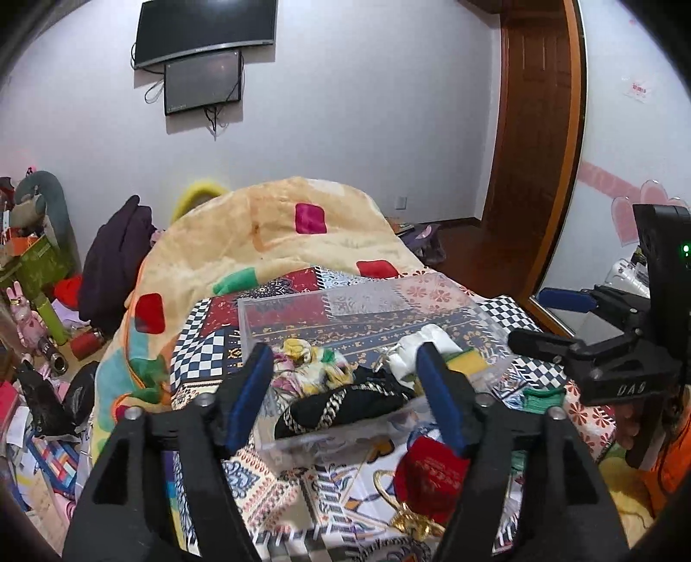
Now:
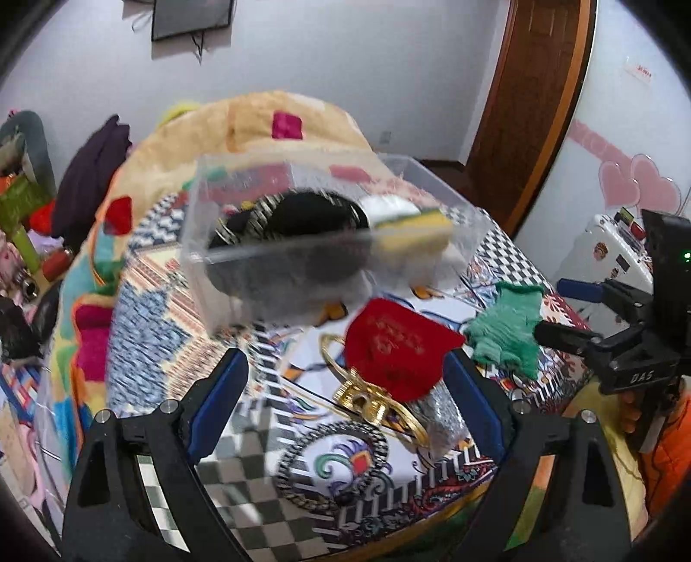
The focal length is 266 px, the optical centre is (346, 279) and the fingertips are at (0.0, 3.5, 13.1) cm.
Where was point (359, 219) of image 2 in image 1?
[408, 398]
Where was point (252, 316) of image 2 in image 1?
[313, 459]
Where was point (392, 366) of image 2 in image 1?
[434, 501]
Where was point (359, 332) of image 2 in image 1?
[406, 470]
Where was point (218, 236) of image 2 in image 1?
[287, 427]
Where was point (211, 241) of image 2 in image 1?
[281, 431]
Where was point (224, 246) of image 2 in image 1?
[293, 436]
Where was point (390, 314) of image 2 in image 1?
[432, 456]
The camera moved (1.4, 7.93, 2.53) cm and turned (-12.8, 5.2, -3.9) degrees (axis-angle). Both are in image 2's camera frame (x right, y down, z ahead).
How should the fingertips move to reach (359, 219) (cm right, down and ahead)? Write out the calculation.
Match in image 1: (408, 398)
Lens distortion: too large to triangulate
Depth by eye ~ 15.8 cm
Right of the camera = (x - centre x) * depth / focal length = (359 - 346) * 15.8 / 266 = 0.8 cm
Down from the camera = (y - centre y) * depth / focal length = (219 - 279) * 15.8 / 266 = -3.6 cm
Offset = (right, down, depth) - fingertips = (0.8, -3.6, 15.8) - (0.0, 3.5, 13.1) = (0.8, -7.1, 2.7) cm
Between the fingers? no
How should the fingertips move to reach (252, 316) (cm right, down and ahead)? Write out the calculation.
Match in image 1: (313, 459)
Lens distortion: too large to triangulate
Depth by eye ~ 18.5 cm
Right of the camera ~ -6.9 cm
Down from the camera ~ 2.7 cm
Offset = (right, down, depth) - fingertips = (-6.9, 2.7, 18.5) - (0.0, 3.5, 13.1) = (-6.9, -0.8, 5.4) cm
Between the fingers? no
